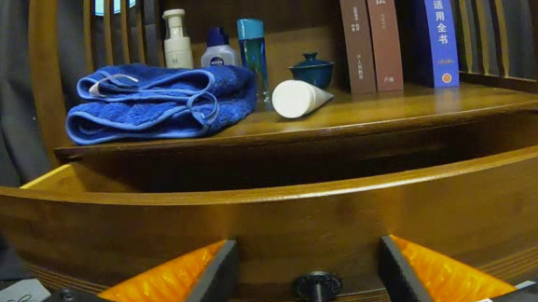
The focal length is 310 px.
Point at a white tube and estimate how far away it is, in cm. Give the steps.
Position in the image: (299, 98)
Edge pixels: (273, 90), (316, 109)
Span in the image = √((316 - 273)² + (109 - 90)²) = 47 px
Actual span ≈ 4.4 cm
Depth = focal length × actual span / span in the image = 310 × 4.4 / 47 = 29.0 cm
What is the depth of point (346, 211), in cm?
13.8
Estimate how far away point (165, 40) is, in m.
0.43
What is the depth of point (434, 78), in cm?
39.7
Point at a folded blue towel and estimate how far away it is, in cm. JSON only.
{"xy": [159, 102], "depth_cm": 25.3}
